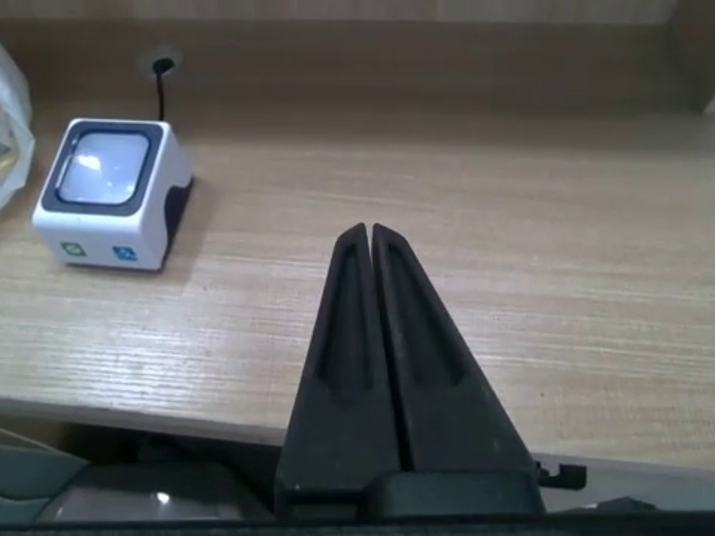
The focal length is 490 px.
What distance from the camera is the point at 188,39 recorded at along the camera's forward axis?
586mm

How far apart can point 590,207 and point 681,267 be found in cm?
8.5

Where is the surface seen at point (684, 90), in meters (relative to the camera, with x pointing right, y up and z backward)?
(0.337, 0.184, -0.523)

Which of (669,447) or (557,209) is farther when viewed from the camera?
(557,209)

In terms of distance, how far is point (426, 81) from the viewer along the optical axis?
0.543 m

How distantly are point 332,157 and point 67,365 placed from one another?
0.294 meters

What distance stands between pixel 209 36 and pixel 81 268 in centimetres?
35.1

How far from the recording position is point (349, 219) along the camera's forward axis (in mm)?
434

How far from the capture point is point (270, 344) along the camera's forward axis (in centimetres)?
36.7

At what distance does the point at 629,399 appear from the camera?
1.177ft

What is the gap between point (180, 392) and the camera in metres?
0.346

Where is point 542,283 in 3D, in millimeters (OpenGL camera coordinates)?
(149, -12, -403)

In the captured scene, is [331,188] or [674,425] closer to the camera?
[674,425]

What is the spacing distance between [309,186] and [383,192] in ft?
0.228

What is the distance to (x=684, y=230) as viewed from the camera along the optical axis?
437 mm

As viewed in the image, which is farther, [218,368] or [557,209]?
[557,209]

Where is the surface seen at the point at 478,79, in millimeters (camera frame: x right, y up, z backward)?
(133, 207, -543)

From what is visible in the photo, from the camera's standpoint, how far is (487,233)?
1.407 ft

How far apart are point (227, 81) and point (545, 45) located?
1.203ft

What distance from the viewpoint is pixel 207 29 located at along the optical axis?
1.956 feet

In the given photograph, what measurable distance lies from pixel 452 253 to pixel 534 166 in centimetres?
13.5
